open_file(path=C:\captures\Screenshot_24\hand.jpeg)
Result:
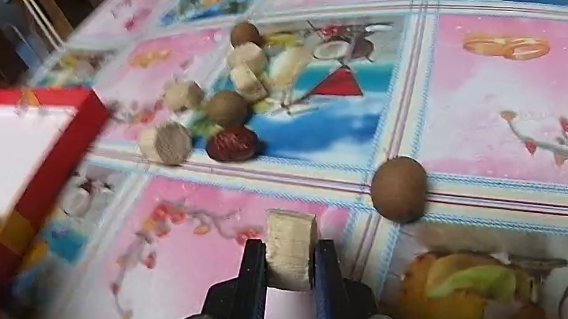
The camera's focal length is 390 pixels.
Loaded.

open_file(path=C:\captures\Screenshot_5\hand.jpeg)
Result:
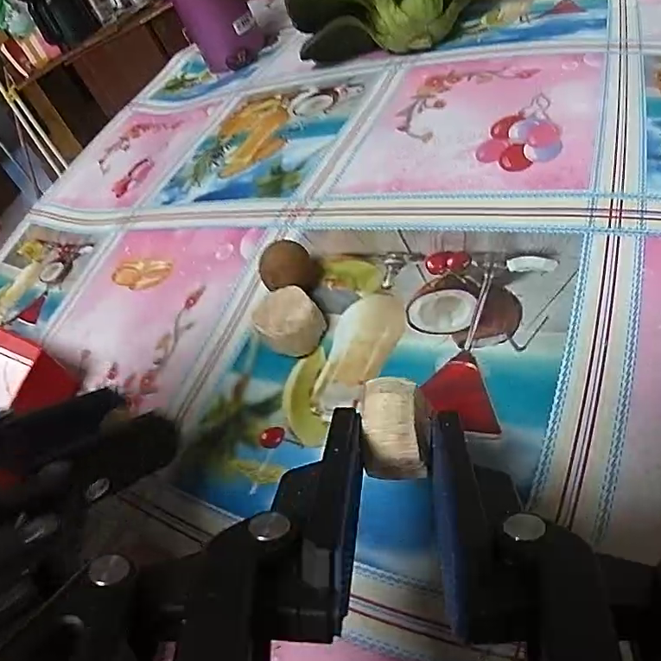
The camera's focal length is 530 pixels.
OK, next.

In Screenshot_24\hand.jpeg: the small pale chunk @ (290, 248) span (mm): 25
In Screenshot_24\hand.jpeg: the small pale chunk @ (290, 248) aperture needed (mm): 14
